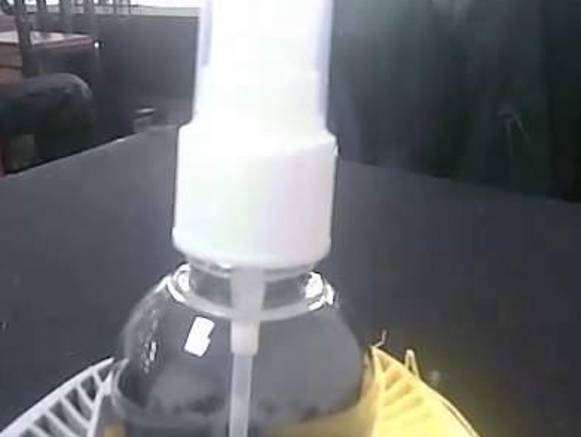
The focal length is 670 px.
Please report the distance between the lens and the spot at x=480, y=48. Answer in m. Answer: about 0.496 meters
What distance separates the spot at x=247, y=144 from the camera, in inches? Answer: about 3.4 inches
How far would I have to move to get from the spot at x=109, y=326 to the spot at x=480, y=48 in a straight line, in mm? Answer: about 340 millimeters
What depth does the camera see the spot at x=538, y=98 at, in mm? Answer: about 498 millimeters
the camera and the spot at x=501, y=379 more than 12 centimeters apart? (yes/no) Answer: yes
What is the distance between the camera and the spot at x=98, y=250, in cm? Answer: about 35.9 centimeters
